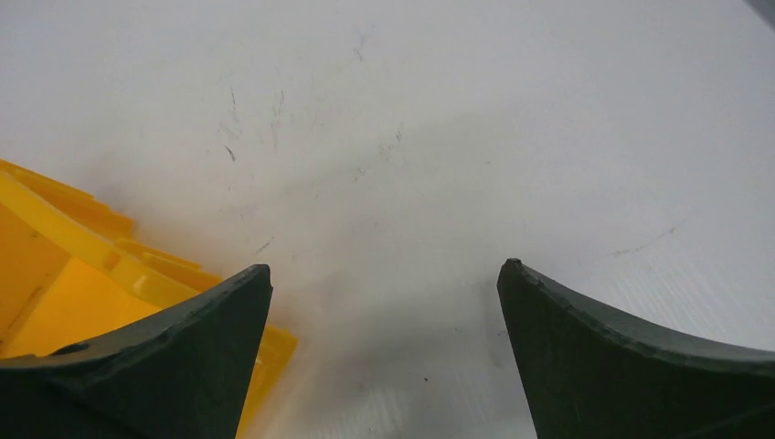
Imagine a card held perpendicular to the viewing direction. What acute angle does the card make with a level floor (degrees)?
24
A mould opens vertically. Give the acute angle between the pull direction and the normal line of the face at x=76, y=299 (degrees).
3
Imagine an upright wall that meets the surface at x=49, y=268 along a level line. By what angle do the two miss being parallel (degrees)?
1
